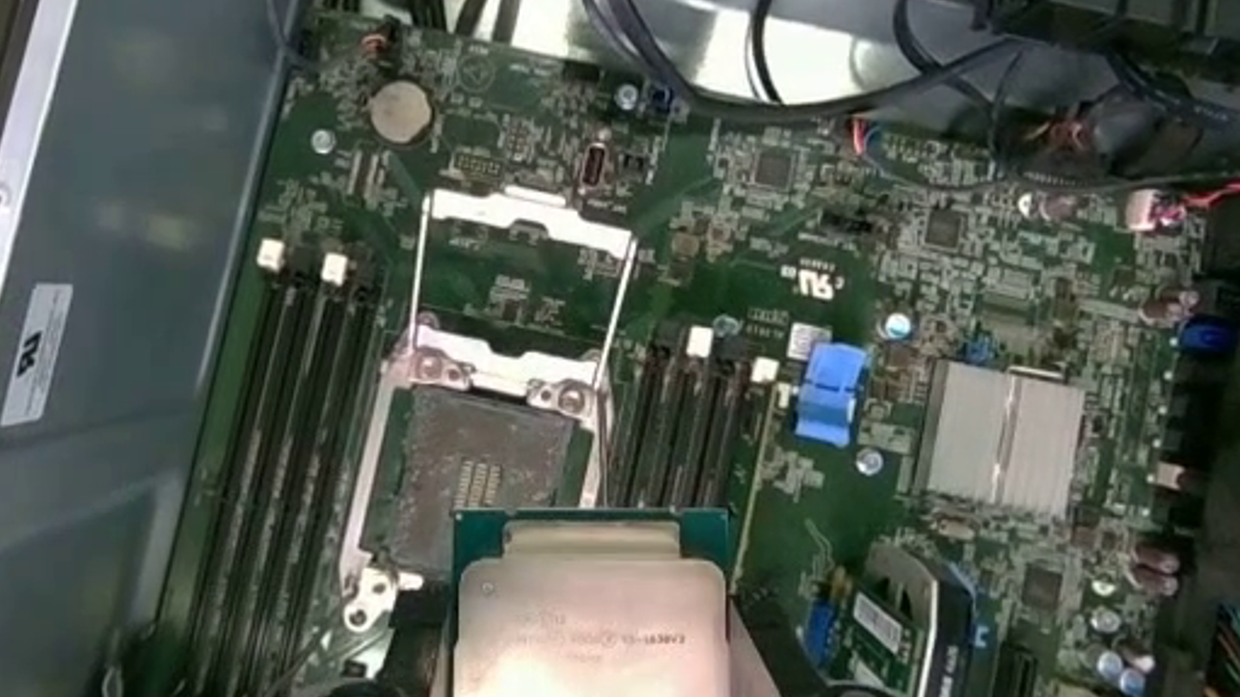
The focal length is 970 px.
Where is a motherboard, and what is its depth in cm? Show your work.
Location: (535, 285)
Endpoints: (219, 357), (1163, 416)
Span in the image = sqrt((1163 - 219)**2 + (416 - 357)**2) = 946 px
Physical span ~ 30.5 cm
Depth = focal length * physical span / span in the image = 970 * 30.5 / 946 = 31.3 cm
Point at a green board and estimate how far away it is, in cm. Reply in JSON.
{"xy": [772, 241], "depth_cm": 31.3}
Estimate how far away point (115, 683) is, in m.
0.285
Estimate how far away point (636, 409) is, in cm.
30.4
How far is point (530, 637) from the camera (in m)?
0.149
